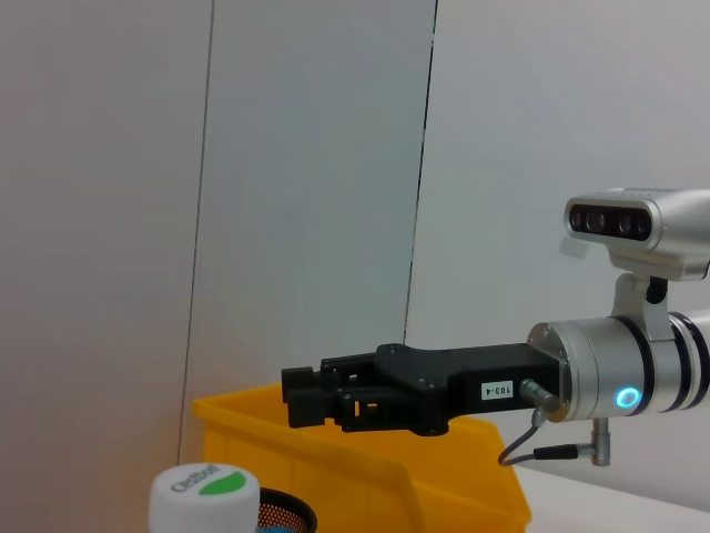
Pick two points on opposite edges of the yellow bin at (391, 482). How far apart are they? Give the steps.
Physical size ~ 23.7 cm
Edge pixels: (204, 443), (524, 497)
Apparent size = sqrt((524 - 204)**2 + (497 - 443)**2) = 325 px
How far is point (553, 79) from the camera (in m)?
0.795
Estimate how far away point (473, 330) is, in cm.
84.6
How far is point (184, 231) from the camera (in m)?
0.508
